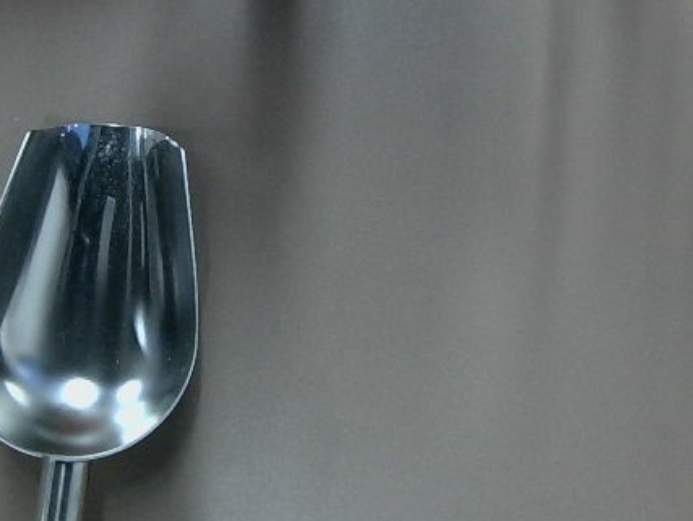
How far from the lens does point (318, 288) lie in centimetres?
34.5

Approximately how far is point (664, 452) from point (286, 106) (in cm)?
23.6

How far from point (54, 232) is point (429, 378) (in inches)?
7.03

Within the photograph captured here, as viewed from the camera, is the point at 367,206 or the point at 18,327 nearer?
the point at 18,327

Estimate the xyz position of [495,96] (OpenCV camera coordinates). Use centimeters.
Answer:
(6.9, -7.6, 35.5)

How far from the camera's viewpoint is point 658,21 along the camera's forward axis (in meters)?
0.36

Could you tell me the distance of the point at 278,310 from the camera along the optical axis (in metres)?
0.34

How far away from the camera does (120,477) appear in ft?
1.09

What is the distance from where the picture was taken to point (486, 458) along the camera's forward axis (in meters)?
0.35

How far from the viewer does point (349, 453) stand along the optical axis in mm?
345

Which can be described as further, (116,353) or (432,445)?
(432,445)

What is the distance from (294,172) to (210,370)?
3.89 inches

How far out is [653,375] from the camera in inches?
14.13

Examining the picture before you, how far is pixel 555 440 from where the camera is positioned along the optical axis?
0.35m

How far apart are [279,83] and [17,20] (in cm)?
12.4

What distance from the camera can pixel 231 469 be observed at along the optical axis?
0.34 m

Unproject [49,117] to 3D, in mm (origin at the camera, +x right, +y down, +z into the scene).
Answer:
(-136, -66, 334)

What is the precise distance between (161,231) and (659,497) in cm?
25.7

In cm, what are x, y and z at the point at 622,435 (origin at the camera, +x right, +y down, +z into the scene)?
(12.6, 8.1, 35.7)

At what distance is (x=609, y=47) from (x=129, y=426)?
0.27 meters

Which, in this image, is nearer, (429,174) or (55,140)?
(55,140)
